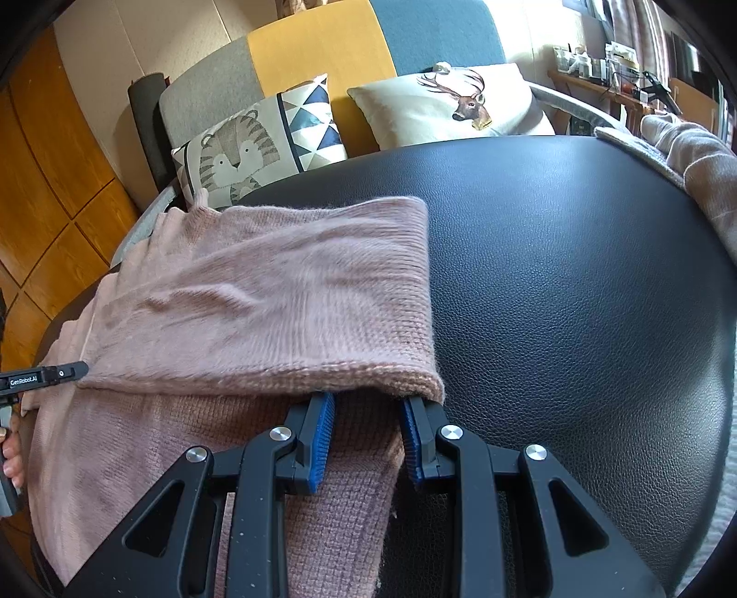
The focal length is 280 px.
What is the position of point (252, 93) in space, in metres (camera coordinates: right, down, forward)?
(-0.333, -0.629, 0.610)

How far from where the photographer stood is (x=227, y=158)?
2.066 ft

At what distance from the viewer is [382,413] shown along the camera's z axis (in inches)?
4.34

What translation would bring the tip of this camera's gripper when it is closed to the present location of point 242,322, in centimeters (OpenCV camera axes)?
(-7.0, -2.7, 2.1)

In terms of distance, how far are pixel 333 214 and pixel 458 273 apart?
0.104m

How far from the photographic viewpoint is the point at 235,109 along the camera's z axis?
636 millimetres

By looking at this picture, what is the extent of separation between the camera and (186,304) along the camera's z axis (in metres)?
0.183

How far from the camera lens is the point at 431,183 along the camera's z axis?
0.787 ft

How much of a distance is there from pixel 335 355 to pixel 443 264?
0.327ft

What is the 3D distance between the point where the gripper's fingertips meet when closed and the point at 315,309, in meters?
0.043

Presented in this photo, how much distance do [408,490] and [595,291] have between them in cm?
15.2

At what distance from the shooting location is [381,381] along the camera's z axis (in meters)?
0.098

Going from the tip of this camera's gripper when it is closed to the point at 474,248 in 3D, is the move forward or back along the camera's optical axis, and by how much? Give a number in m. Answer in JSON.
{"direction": "forward", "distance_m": 0.046}

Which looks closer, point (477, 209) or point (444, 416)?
point (444, 416)

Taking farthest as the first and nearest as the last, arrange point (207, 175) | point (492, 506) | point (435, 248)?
point (207, 175), point (435, 248), point (492, 506)

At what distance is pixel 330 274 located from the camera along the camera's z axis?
6.00 inches

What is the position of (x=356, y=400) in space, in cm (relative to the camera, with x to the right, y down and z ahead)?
(-0.3, 4.0, 11.4)

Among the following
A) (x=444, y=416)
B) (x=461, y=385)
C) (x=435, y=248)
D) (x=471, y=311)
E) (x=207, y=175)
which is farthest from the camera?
(x=207, y=175)

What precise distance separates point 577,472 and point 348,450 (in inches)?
3.97

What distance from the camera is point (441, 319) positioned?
14.8 centimetres

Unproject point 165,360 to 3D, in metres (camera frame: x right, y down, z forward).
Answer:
(-0.129, 0.036, 0.148)

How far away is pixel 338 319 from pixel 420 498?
88 mm

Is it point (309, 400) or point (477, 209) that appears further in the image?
point (477, 209)

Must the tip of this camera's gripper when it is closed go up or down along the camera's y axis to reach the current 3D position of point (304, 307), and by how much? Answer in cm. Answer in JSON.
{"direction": "up", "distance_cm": 3.6}

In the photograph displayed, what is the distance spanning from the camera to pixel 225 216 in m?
0.263

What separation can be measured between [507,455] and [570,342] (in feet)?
0.268

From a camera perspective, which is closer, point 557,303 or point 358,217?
point 557,303
